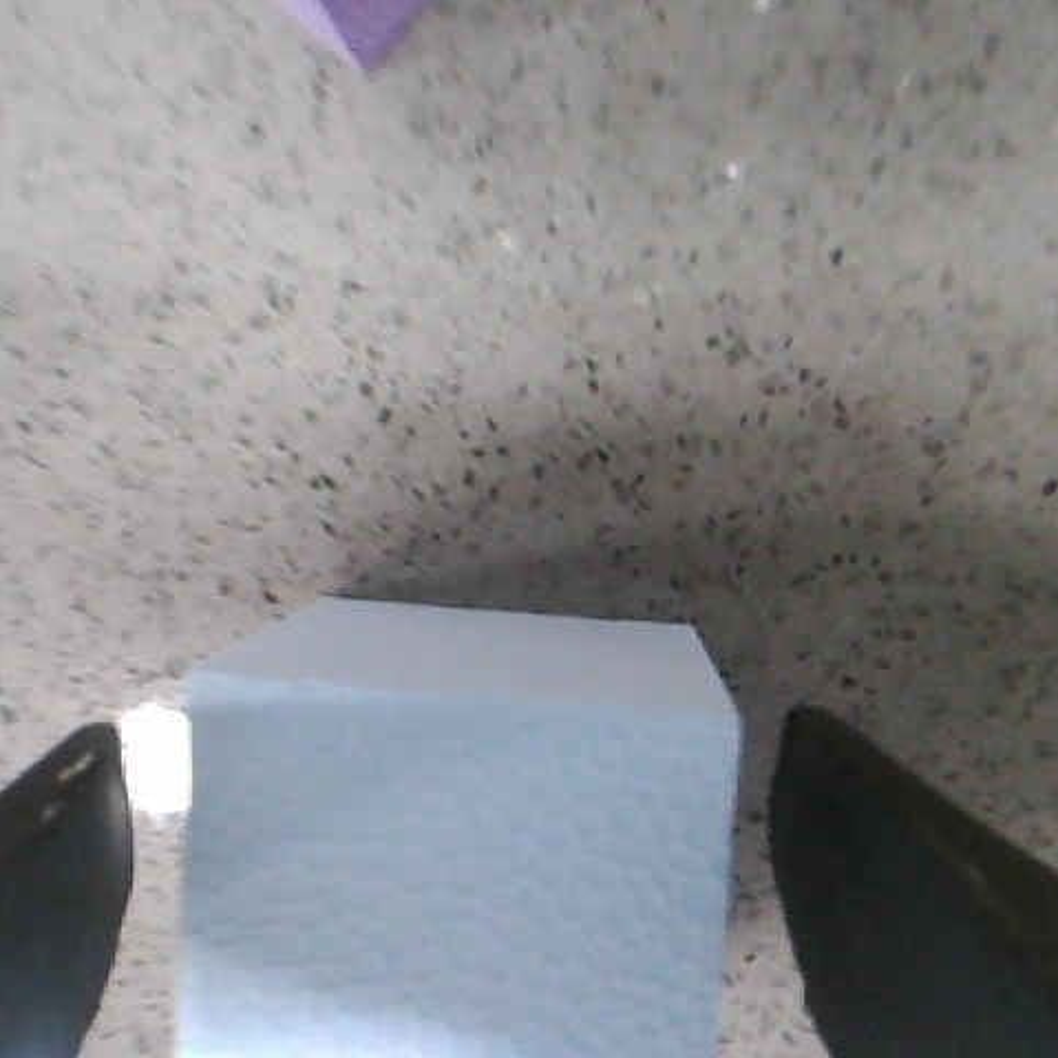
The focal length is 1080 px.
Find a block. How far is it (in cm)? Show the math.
Pixel: (460, 827)
Opposite edges: (187, 826), (728, 841)
Apparent span = √((728 - 187)² + (841 - 826)²) = 541 px
Real span ≈ 5.8 cm
Distance from the camera = focal length × real span / apparent span = 1080 × 5.8 / 541 = 11.6 cm
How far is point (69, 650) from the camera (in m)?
0.186
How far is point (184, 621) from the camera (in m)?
0.183
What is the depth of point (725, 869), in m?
0.113
